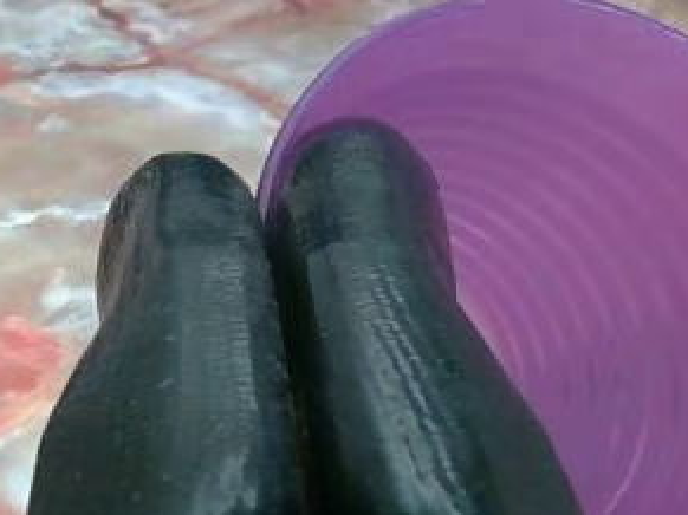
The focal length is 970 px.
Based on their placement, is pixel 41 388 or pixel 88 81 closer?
pixel 41 388

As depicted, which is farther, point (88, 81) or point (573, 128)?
point (88, 81)

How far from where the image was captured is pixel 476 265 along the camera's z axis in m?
0.15

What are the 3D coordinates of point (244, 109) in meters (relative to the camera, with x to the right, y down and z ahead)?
(-0.056, -0.082, 0.527)

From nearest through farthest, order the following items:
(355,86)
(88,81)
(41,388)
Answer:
1. (355,86)
2. (41,388)
3. (88,81)

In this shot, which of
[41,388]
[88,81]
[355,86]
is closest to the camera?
[355,86]

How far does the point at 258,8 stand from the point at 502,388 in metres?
0.64

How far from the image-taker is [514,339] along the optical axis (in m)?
0.16

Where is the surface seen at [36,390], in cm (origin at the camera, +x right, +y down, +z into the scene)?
(-10.5, 4.6, 32.1)

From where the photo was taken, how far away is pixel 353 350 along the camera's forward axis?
7.0 centimetres

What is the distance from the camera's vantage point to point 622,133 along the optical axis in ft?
0.46

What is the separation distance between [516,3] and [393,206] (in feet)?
0.15

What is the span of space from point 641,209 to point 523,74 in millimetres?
27

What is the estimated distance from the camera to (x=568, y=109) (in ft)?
0.45

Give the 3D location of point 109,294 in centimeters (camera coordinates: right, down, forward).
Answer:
(-2.3, 0.4, 9.2)

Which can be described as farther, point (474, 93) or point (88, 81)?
point (88, 81)

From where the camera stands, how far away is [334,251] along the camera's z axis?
82 millimetres

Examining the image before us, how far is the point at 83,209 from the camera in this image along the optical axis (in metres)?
0.42

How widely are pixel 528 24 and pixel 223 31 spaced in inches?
20.78

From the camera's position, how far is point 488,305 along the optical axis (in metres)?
0.16

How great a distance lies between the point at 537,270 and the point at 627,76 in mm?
34

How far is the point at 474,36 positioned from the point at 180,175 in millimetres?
50

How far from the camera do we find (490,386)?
69 mm
